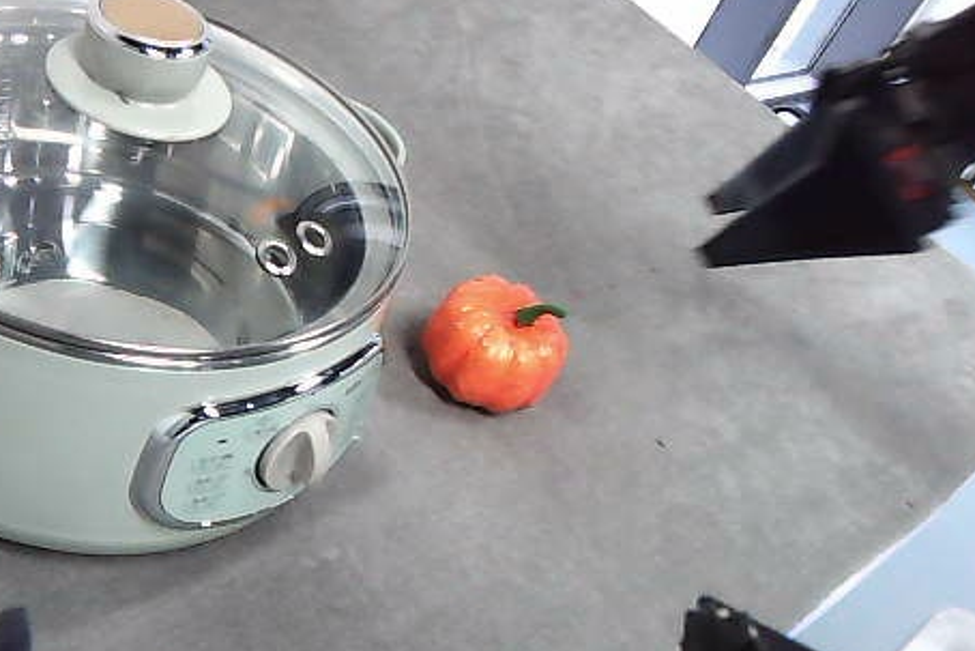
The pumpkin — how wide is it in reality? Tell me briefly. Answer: The real width of the pumpkin is roughly 79 mm.
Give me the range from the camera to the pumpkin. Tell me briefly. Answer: Relative to the camera, the pumpkin sits at a depth of 541 mm.
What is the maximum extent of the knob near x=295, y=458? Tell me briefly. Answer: Lengthwise, the knob near x=295, y=458 comes in at around 39 mm.
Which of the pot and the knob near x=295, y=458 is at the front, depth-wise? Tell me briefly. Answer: Of the pot and the knob near x=295, y=458, nearest the camera position is the knob.
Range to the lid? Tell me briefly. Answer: The lid appears at a camera distance of 500 mm.
